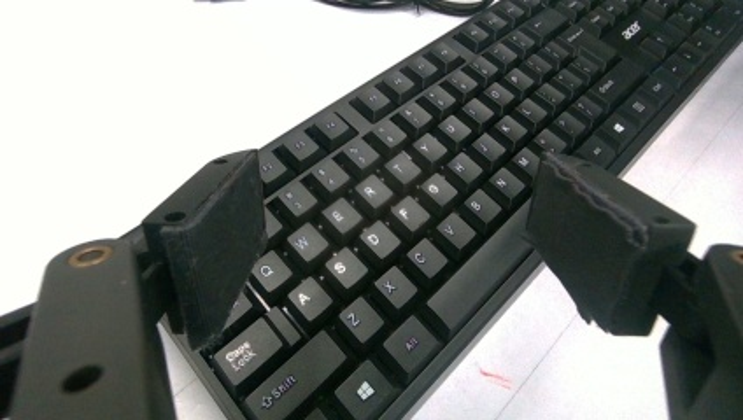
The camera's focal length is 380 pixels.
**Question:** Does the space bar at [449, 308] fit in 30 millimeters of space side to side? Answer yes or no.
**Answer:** yes

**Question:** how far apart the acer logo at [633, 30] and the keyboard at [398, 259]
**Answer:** around 232 millimeters

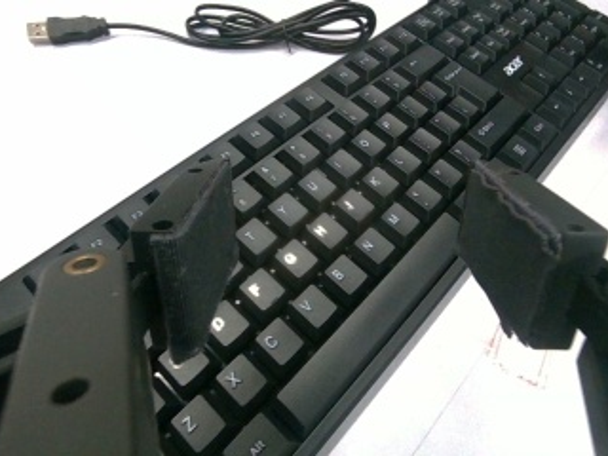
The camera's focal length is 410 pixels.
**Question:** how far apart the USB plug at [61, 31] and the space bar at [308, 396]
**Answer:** around 258 millimeters

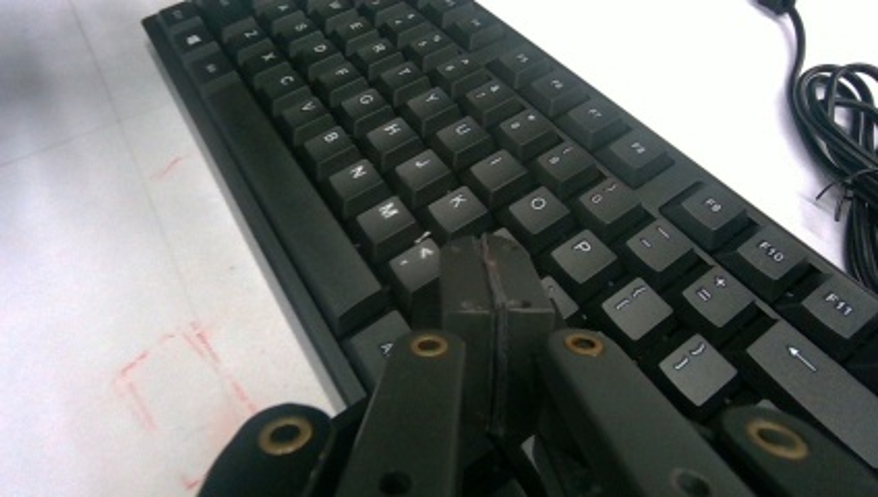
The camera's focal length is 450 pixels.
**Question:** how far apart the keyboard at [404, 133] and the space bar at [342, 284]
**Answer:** around 58 millimeters

